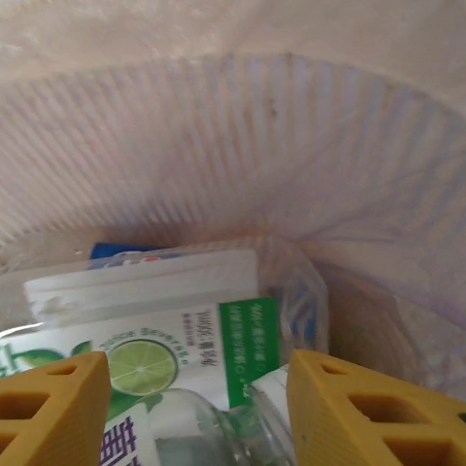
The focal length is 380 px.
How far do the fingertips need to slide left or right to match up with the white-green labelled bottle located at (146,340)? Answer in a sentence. The lateral offset of the white-green labelled bottle located at (146,340) from the gripper fingertips is 1.8 centimetres to the left.
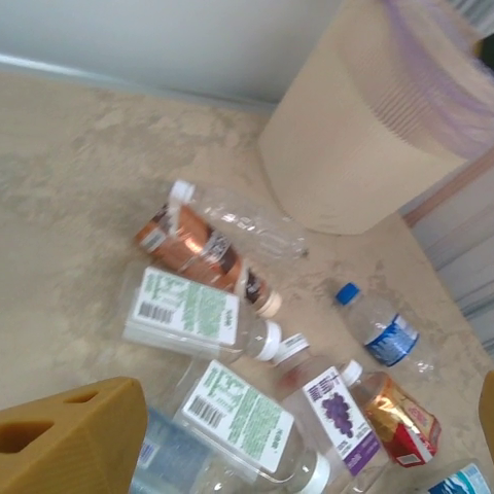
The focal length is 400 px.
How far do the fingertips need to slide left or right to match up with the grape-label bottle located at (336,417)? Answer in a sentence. The lateral offset of the grape-label bottle located at (336,417) from the gripper fingertips is 2.7 centimetres to the right.
